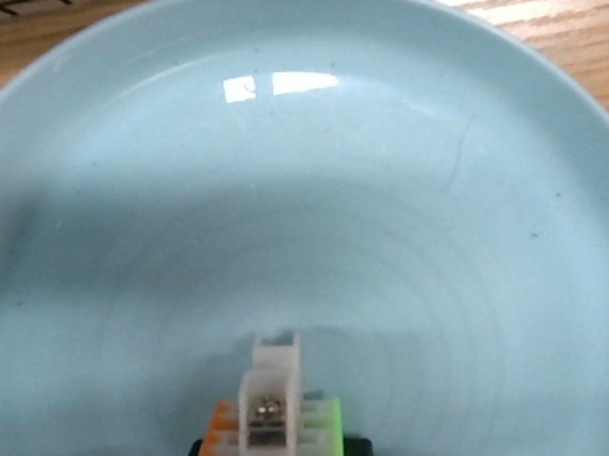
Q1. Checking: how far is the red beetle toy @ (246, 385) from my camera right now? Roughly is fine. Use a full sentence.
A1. The camera can't see the red beetle toy from here.

Q2. Can the camera see the plate right now? (yes/no)
A2. yes

